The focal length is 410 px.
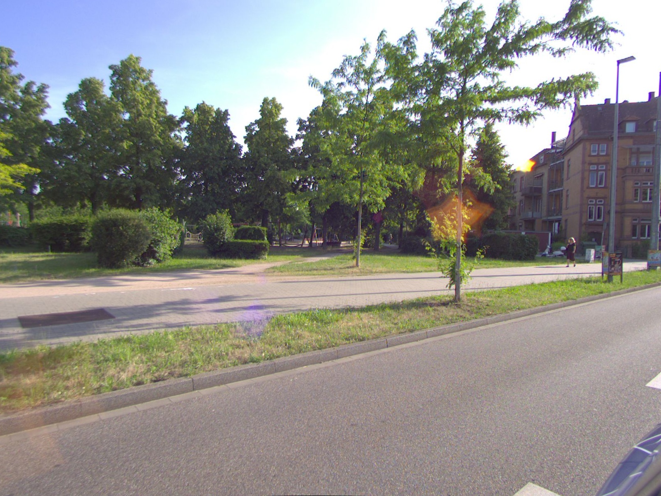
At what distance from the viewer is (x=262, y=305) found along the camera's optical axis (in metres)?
8.16

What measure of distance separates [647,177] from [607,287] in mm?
39441

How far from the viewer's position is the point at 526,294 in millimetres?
11344

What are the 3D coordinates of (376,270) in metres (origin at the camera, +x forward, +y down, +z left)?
(16.17, 0.86, -1.82)

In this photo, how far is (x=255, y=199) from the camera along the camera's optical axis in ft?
104

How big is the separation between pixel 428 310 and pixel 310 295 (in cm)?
268

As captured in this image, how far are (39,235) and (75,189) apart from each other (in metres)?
7.89

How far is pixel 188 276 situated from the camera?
12492 mm

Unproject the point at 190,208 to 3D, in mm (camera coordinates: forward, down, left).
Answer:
(29267, -2707, 10118)

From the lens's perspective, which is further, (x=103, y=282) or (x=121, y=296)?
(x=103, y=282)

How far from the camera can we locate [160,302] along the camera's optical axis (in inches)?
313

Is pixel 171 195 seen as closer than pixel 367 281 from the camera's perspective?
No

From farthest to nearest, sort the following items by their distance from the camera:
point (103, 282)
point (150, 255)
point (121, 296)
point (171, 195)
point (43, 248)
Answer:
point (171, 195)
point (43, 248)
point (150, 255)
point (103, 282)
point (121, 296)

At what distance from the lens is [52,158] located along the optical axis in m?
30.6

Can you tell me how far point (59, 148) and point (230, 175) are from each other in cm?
1454

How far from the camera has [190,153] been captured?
30.4 metres

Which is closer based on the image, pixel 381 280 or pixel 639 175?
pixel 381 280

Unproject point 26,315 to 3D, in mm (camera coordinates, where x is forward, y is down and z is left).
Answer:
(6447, 1042, 4884)

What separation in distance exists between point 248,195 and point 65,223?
18.3 meters

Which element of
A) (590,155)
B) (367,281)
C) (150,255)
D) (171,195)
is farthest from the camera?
(590,155)

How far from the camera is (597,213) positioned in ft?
154

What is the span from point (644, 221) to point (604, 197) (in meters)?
4.51

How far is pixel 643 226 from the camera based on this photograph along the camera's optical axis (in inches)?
1730
